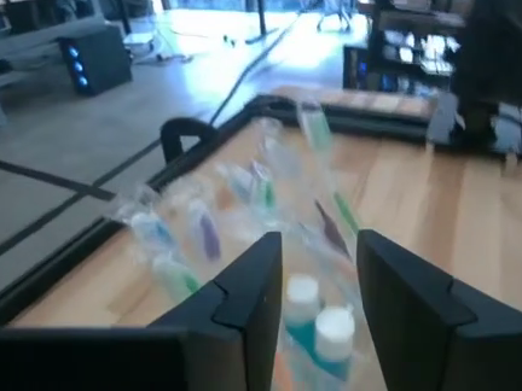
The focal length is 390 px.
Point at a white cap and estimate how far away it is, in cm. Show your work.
Position in the image: (335, 324)
Edge pixels: (335, 307), (335, 361)
Size in the image = 361 - 307 = 54 px
True size ≈ 3.0 cm
Depth = focal length · true size / size in the image = 390 · 3.0 / 54 = 21.7 cm
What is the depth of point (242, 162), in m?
0.577
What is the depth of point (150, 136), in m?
2.611
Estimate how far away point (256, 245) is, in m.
0.094
